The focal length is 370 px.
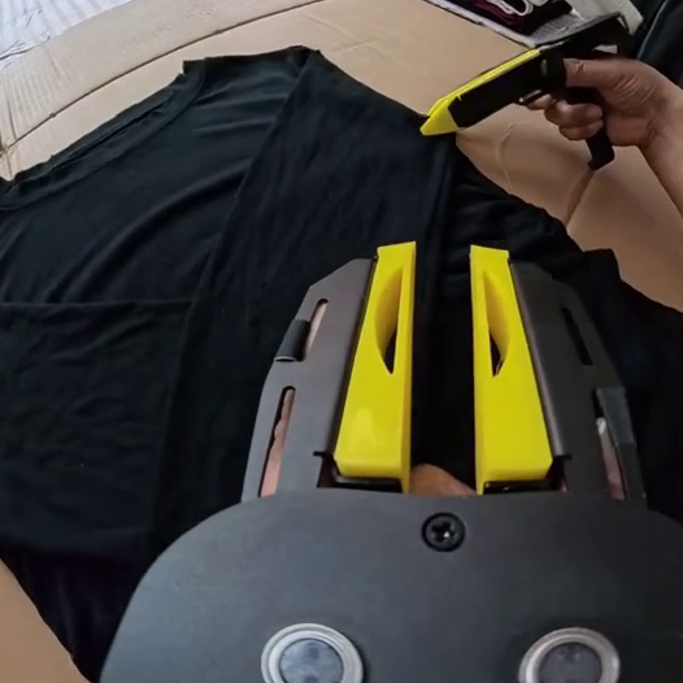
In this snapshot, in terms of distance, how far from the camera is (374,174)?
30.8 cm

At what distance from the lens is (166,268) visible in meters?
0.27

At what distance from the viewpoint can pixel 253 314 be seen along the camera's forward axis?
254 mm

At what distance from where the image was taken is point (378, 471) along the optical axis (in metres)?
0.07

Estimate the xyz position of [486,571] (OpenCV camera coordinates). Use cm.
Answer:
(1.9, 3.6, 4.8)

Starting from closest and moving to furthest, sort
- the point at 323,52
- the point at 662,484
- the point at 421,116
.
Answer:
the point at 662,484, the point at 421,116, the point at 323,52

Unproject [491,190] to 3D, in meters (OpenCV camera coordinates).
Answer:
(0.135, -0.136, 0.293)

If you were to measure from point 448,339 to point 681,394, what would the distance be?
9.09 inches

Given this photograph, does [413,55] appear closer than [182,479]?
No

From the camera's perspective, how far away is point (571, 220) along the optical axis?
304mm

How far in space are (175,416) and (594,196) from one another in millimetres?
445

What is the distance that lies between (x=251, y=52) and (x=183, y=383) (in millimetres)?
433

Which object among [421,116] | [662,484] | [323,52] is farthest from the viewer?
[323,52]

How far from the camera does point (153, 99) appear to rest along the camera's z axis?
343 mm

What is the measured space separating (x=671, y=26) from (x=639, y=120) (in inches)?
64.61

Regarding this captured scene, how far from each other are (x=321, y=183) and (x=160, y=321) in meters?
0.17

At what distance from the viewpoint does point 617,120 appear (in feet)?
0.71

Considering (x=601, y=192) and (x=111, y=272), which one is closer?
(x=111, y=272)

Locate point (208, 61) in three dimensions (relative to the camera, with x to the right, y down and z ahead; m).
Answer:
(-0.187, -0.322, 0.356)

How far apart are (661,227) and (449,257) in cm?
30.2

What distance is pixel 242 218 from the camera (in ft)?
0.94

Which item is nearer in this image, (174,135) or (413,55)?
(174,135)

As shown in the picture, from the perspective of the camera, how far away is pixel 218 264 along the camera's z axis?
27.1 centimetres
